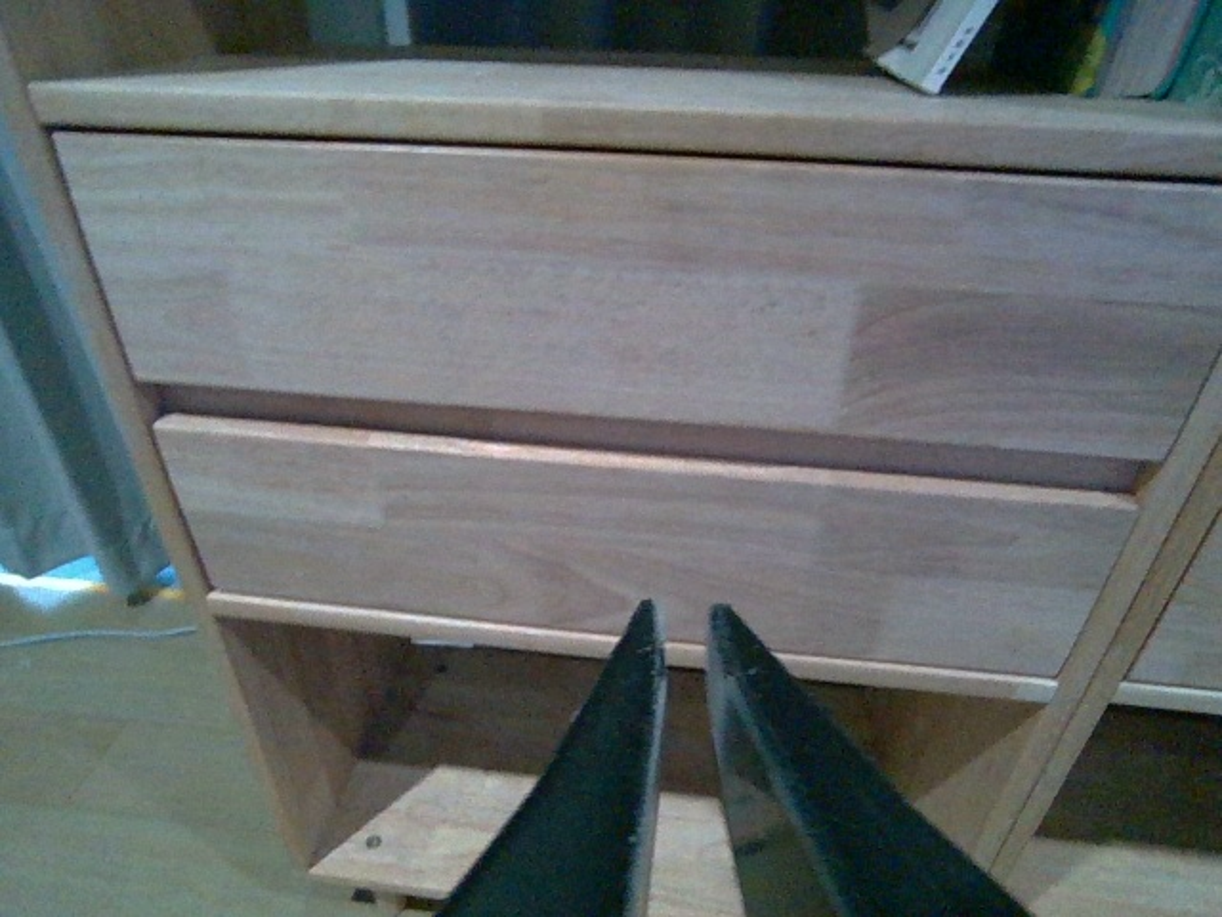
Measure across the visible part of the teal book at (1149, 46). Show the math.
Physical size ≈ 3.2 cm
Edges: (1119, 35), (1179, 58)
Size in pixels = √((1179 - 1119)² + (58 - 35)²) = 64 px
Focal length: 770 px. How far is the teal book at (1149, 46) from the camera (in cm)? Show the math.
Distance = focal length × physical size / size in pixels = 770 × 3.2 / 64 = 38.5 cm
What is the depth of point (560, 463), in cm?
42.1
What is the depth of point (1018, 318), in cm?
34.8
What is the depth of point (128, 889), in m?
0.796
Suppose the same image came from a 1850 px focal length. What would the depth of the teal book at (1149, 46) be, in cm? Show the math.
Distance = focal length × physical size / size in pixels = 1850 × 3.2 / 64 = 92.5 cm
